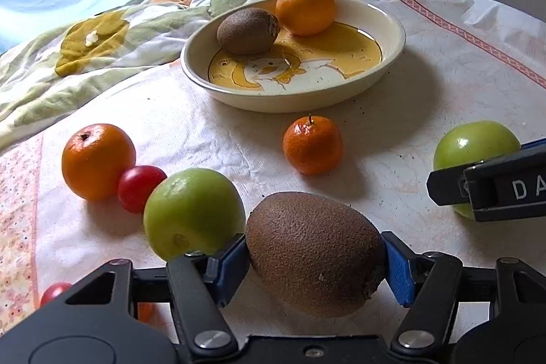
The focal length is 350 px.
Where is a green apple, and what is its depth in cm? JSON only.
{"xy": [480, 140], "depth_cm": 16.2}
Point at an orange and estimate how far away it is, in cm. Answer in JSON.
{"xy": [97, 152], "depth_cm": 19.1}
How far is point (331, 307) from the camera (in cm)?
11.8
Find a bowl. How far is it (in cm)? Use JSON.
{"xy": [310, 92], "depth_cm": 21.8}
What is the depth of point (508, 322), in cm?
6.1
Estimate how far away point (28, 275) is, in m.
0.17
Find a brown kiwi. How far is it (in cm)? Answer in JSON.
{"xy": [318, 255], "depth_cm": 11.8}
